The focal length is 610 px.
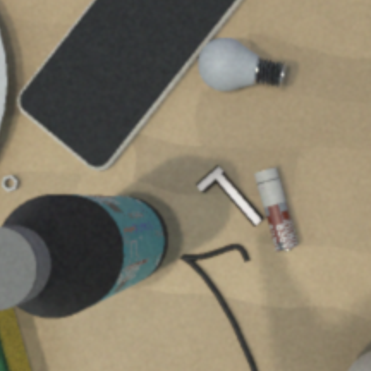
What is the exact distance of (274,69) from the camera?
35.9cm

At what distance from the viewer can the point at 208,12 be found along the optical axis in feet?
1.255

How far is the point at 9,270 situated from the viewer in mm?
228

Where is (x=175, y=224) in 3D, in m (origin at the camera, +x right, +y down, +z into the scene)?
(-0.006, 0.024, 0.391)

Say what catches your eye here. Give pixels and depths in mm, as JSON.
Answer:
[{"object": "bottle", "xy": [62, 253], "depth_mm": 250}, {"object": "bulb", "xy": [236, 65], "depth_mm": 357}, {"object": "hex key", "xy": [232, 193], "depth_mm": 378}, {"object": "phone", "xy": [134, 44], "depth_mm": 391}, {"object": "battery", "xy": [275, 210], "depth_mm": 366}]

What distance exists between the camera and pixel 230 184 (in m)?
0.379

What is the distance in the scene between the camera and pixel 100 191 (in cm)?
40.0

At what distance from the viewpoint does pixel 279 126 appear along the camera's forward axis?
38.1cm

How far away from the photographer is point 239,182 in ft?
1.261

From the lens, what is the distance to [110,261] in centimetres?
27.3
